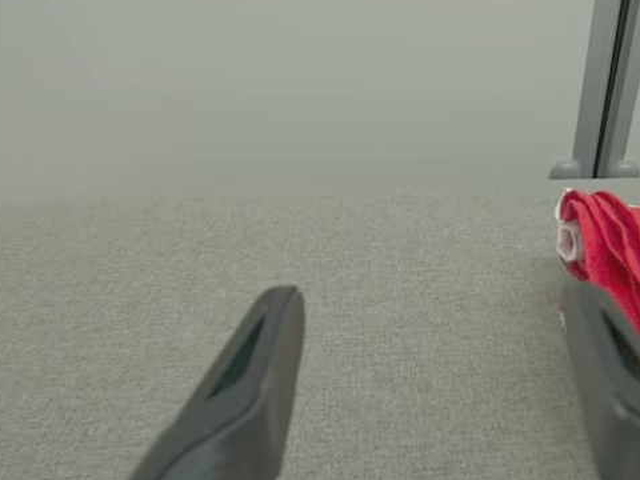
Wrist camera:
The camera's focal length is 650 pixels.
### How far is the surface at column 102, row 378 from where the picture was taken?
299 millimetres

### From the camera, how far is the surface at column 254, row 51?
752 millimetres

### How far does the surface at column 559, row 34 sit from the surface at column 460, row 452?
599 millimetres

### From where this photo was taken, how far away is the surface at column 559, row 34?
700 millimetres

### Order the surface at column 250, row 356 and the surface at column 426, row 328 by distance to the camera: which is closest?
the surface at column 250, row 356

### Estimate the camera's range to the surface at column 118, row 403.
284 millimetres

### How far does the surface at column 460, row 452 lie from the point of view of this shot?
235 millimetres

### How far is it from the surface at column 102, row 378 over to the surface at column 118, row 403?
20 millimetres

